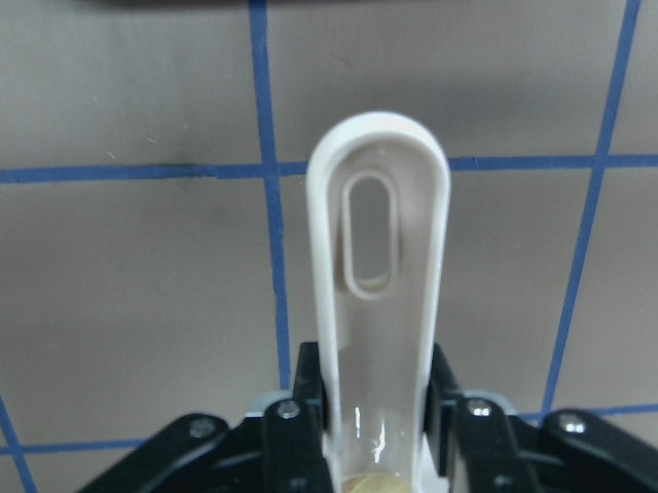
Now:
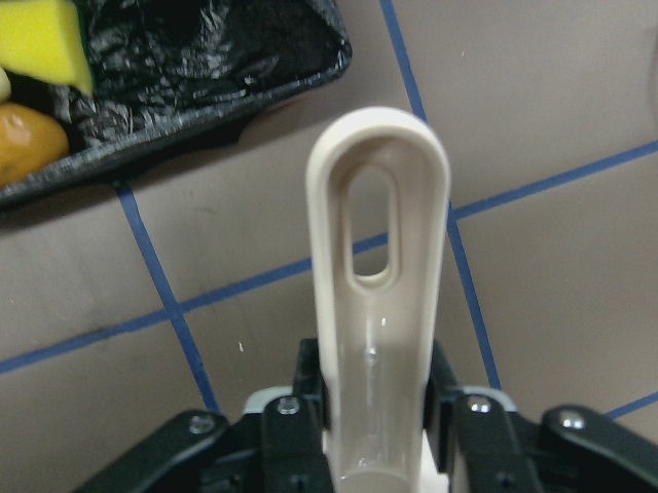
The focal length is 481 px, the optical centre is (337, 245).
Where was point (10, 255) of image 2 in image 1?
[103, 43]
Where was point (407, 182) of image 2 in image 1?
moved
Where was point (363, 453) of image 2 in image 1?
moved
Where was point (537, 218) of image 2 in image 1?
out of view
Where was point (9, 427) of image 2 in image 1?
[62, 239]
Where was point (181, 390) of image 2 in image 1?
[253, 256]
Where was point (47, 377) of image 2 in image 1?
[115, 198]
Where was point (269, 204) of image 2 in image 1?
[420, 77]
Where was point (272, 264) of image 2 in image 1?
hidden
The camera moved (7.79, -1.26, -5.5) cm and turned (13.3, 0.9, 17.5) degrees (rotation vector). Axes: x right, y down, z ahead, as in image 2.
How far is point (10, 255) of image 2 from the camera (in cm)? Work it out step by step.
In image 1: (103, 43)
Lens distortion: small
With the camera's turn undone = (103, 43) rotated by (-13.3, -0.9, -17.5) degrees = (74, 237)
Disparity in x = 74 − 10 = 64 px
Pixels from centre = 74 − 337 = -263 px
Depth = (focal length × move right − pixels from centre × move ahead) / disparity = (481 × 7.79 − (-263) × (-5.5)) / 64 = (3746.99 − 1446.5) / 64 = 2300.49 / 64 = 35.9 cm
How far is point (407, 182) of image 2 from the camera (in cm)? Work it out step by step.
In image 1: it moved, so can't triangulate
Estimated depth ≈ 12.2 cm
